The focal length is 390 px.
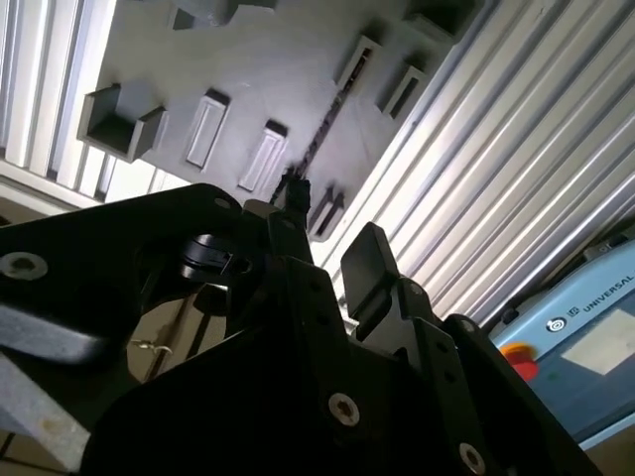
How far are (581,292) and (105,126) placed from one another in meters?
0.396

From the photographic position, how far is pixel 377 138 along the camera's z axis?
29.5 centimetres

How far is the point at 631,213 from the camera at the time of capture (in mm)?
331

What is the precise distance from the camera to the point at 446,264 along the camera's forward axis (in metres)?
0.362

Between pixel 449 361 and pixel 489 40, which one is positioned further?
pixel 489 40

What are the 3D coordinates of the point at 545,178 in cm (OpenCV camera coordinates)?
(18.6, -4.8, 31.7)

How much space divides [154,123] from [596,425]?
536 millimetres

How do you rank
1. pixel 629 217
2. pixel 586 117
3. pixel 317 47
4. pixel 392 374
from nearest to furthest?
1. pixel 392 374
2. pixel 317 47
3. pixel 586 117
4. pixel 629 217

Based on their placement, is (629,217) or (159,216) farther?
(629,217)

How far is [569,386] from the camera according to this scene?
0.395m

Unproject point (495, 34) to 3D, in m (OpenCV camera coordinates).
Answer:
(0.122, -0.139, 0.265)

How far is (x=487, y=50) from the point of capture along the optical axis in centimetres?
27.0

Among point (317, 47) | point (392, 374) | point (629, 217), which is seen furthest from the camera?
point (629, 217)

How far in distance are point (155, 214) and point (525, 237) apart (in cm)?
33.8

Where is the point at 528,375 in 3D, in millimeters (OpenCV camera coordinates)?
(191, 124, 350)

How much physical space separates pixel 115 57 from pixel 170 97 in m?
0.044

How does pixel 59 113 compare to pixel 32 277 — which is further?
pixel 59 113

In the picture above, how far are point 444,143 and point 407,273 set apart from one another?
0.125 metres

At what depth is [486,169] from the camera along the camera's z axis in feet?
1.031

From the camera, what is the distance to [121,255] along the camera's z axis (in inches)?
3.04

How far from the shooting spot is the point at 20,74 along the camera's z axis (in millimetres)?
282

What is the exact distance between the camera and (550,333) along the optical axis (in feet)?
1.140

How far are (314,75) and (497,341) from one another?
0.282 m
